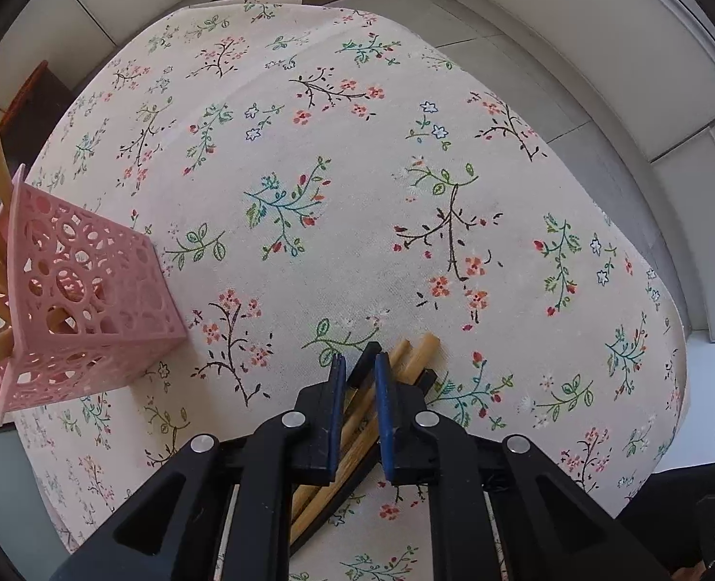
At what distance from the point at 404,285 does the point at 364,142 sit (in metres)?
0.08

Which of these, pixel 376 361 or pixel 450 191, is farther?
pixel 450 191

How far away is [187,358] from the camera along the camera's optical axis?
0.14 m

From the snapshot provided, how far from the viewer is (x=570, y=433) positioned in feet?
0.40

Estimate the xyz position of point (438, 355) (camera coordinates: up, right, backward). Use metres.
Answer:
(-0.030, 0.037, -0.130)

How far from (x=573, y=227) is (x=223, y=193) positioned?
0.642ft

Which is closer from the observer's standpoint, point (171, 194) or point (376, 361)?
point (376, 361)

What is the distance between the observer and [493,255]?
0.436 feet

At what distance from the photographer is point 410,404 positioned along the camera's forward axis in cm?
8.8

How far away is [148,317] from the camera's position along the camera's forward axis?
0.11 m

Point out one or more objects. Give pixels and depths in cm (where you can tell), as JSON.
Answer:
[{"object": "floral tablecloth", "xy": [363, 170], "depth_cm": 14.0}, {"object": "pink perforated holder", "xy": [85, 304]}, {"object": "black chopstick", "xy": [368, 354]}]

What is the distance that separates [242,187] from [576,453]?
0.24m

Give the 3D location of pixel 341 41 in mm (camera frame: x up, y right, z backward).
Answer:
(173, -12, -152)

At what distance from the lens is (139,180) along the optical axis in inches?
5.82

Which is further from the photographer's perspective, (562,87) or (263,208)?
(562,87)

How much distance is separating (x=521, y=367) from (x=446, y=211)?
86mm

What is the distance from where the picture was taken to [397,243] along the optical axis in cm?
13.5

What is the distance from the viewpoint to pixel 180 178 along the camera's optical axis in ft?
0.48
